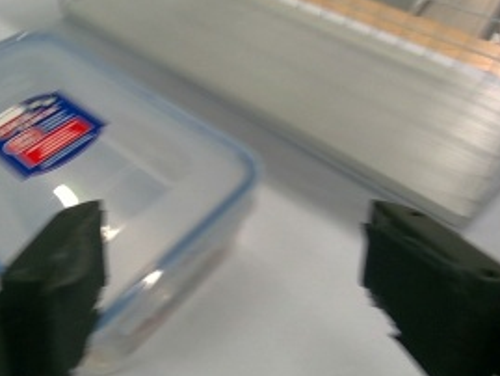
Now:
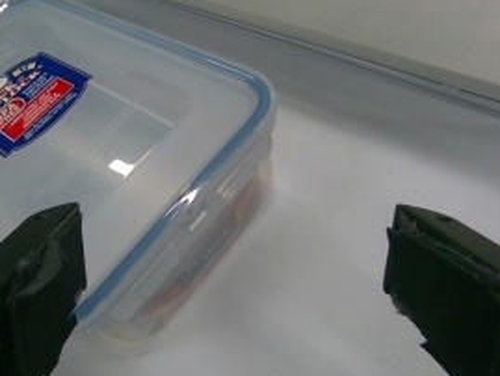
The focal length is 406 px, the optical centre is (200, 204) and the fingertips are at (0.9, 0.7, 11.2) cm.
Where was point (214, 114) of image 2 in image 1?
[209, 179]
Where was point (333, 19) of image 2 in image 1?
[295, 112]
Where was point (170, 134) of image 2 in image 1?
[168, 193]
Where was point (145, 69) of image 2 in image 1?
[152, 130]
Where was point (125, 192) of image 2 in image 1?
[123, 240]
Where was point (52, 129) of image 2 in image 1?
[68, 164]
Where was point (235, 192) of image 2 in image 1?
[218, 244]
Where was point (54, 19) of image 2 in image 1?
[68, 64]
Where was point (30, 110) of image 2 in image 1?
[48, 142]
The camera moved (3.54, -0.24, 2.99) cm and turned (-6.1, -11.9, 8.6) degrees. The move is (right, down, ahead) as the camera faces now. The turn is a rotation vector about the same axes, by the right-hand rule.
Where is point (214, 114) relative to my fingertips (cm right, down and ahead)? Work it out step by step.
Same point in image 1: (209, 179)
Lens distortion: small
With the camera's turn undone = (209, 179) rotated by (6.1, 11.9, -8.6) degrees = (288, 126)
Disparity in x = 288 − 214 = 74 px
Pixels from centre = 288 − 200 = 88 px
Depth = (focal length × move right − pixels from centre × move ahead) / disparity = (406 × 3.54 − 88 × 2.99) / 74 = (1437.24 − 263.12) / 74 = 1174.12 / 74 = 15.9 cm
Right of the camera = (x − centre x) × depth / focal length = (214 − 200) × 15.9 / 406 = 0.5 cm
Down from the camera = (y − centre y) × depth / focal length = (114 − 204) × 15.9 / 406 = -3.5 cm
From the fingertips = (right, down, depth) − fingertips = (0.5, -3.5, 15.9) − (0.9, 0.7, 11.2) = (-0.4, -4.2, 4.7) cm
Would the fingertips close on that exact spot? no
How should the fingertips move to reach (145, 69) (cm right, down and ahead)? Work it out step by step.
Same point in image 1: (152, 130)
Lens distortion: small
With the camera's turn undone = (152, 130) rotated by (6.1, 11.9, -8.6) degrees = (222, 87)
Disparity in x = 222 − 145 = 77 px
Pixels from centre = 222 − 200 = 22 px
Depth = (focal length × move right − pixels from centre × move ahead) / disparity = (406 × 3.54 − 22 × 2.99) / 77 = (1437.24 − 65.78) / 77 = 1371.46 / 77 = 17.8 cm
Right of the camera = (x − centre x) × depth / focal length = (145 − 200) × 17.8 / 406 = -2.4 cm
Down from the camera = (y − centre y) × depth / focal length = (69 − 204) × 17.8 / 406 = -5.9 cm
From the fingertips = (right, down, depth) − fingertips = (-2.4, -5.9, 17.8) − (0.9, 0.7, 11.2) = (-3.3, -6.6, 6.6) cm
Would the fingertips close on that exact spot? no
